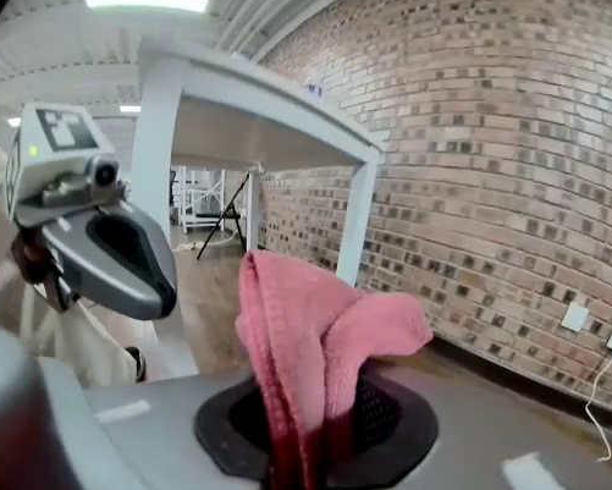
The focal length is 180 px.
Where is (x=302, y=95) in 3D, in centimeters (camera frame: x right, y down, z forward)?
(-1.2, -27.9, 29.9)

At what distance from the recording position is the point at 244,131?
1.347 feet

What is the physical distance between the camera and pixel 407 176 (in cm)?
73.3

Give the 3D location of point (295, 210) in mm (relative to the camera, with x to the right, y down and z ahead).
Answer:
(-84, -259, 1390)

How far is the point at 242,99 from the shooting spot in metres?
0.247

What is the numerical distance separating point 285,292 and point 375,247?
2.903 ft

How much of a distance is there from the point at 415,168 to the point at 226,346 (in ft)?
3.553

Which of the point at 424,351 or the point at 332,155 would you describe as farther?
the point at 424,351

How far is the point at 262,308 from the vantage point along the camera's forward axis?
68 millimetres

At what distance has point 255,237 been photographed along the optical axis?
1141 millimetres

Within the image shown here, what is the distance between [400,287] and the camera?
2.581 feet

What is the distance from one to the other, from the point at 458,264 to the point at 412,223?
0.864 feet

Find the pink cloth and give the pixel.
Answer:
(306, 323)

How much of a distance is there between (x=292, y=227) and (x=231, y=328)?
0.867m

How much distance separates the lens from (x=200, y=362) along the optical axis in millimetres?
540

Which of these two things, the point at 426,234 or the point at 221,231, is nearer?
the point at 426,234

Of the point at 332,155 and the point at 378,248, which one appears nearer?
the point at 332,155

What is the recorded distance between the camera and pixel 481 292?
508 millimetres
